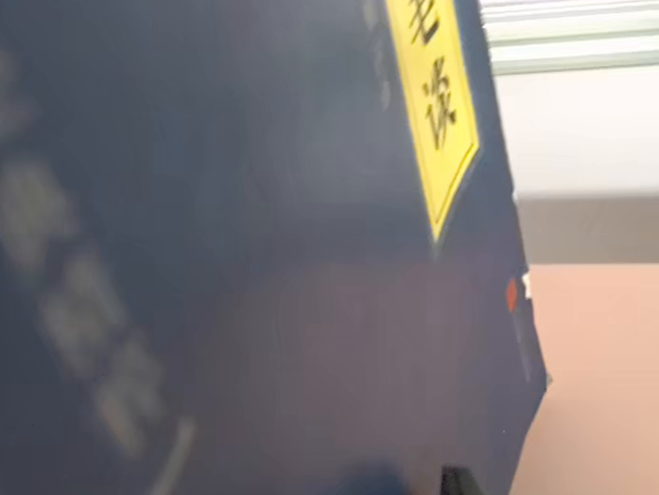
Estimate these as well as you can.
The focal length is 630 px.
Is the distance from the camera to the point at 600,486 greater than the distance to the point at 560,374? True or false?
false

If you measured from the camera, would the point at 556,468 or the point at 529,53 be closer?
the point at 556,468

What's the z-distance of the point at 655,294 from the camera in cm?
21 centimeters

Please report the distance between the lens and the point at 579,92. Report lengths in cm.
37 centimeters

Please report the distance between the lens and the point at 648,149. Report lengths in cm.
39 centimeters

